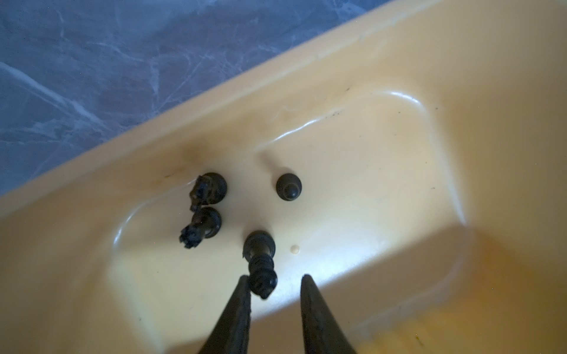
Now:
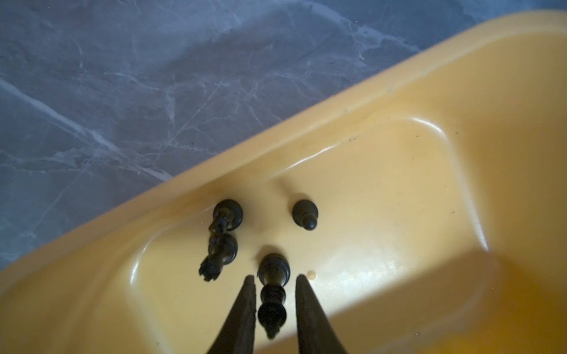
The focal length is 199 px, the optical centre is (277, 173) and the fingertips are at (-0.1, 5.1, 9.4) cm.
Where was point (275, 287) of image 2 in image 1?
[262, 258]
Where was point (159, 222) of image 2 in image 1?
[140, 193]
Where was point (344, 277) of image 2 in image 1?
[328, 251]
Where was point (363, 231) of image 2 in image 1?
[346, 206]
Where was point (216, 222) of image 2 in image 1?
[197, 187]
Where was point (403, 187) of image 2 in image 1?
[385, 162]
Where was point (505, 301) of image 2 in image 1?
[481, 272]
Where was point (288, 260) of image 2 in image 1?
[273, 235]
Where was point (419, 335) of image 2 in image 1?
[400, 308]
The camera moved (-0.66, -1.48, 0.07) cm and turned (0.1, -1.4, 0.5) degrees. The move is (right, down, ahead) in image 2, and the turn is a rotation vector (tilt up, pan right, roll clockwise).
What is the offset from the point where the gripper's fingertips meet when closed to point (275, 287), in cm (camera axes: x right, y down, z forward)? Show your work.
Same point in image 1: (262, 258)
Lens distortion: small
Without the rotation = (262, 258) rotated by (-0.1, 1.4, -0.5) degrees = (268, 258)
Disparity in y = 258 − 287 = -29 px
Pixels from centre = 258 − 173 = 85 px
Depth = (focal length × move down − pixels from centre × move ahead) / disparity = (199 × (-1.48) − 85 × 0.07) / (-29) = (-294.52 − 5.95) / (-29) = -300.47 / (-29) = 10.4 cm
Right of the camera ≈ -0.1 cm
Down from the camera ≈ 5.6 cm
From the fingertips = (right, down, depth) − fingertips = (-0.1, 5.6, 10.4) − (-0.1, 5.1, 9.4) = (0.0, 0.5, 1.0) cm
Between the fingers? maybe
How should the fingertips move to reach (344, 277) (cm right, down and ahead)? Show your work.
Same point in image 1: (328, 251)
Lens distortion: small, but non-square pixels can throw off triangulation
Depth ≈ 12.7 cm
Right of the camera ≈ 4.3 cm
Down from the camera ≈ 6.2 cm
From the fingertips = (right, down, depth) − fingertips = (4.3, 6.2, 12.7) − (-0.1, 5.1, 9.4) = (4.4, 1.1, 3.3) cm
Between the fingers? no
